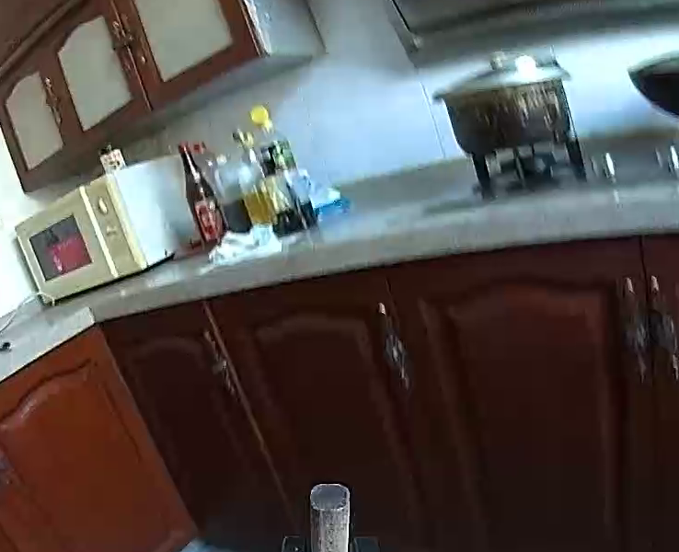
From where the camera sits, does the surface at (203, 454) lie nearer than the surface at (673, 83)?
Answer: No.
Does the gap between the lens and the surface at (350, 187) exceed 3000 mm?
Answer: No.
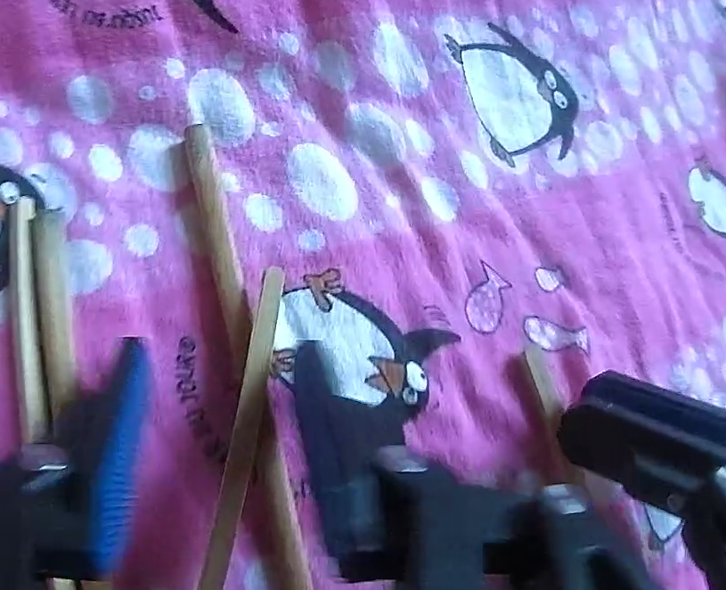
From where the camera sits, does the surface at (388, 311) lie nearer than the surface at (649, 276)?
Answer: Yes.
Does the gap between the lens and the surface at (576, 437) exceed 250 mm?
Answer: No.
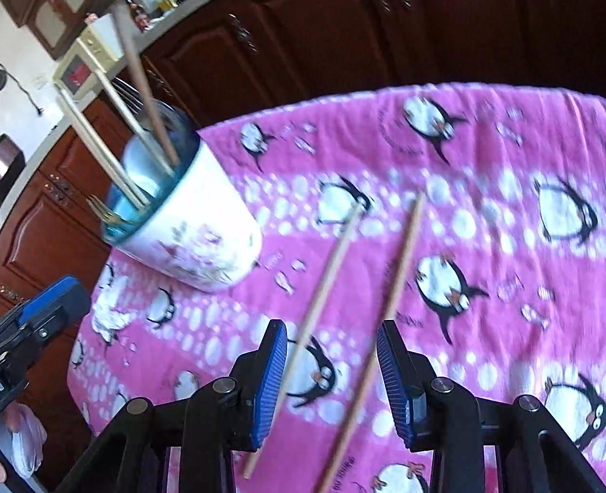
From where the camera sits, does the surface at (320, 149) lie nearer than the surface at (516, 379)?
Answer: No.
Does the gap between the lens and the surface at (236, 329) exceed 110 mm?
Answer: Yes.
